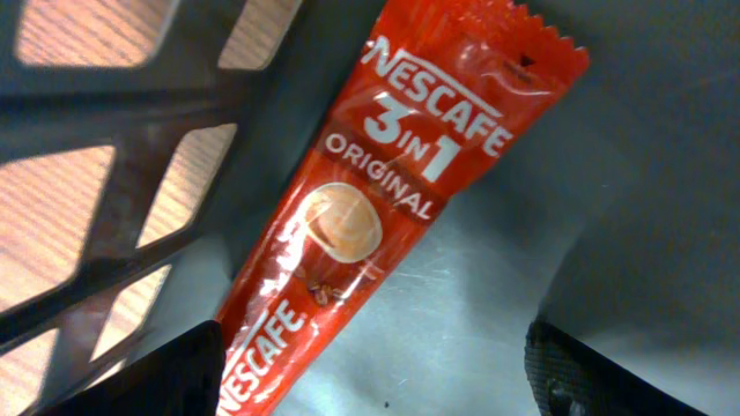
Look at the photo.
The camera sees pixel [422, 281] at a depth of 9 cm.
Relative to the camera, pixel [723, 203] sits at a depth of 7 cm.
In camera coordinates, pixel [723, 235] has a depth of 8 cm.
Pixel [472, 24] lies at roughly 6 cm from the camera.
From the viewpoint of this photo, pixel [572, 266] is 9 cm away.
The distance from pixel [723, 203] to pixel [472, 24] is 6 cm.
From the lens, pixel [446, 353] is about 10 cm away.
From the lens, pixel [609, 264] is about 8 cm away.
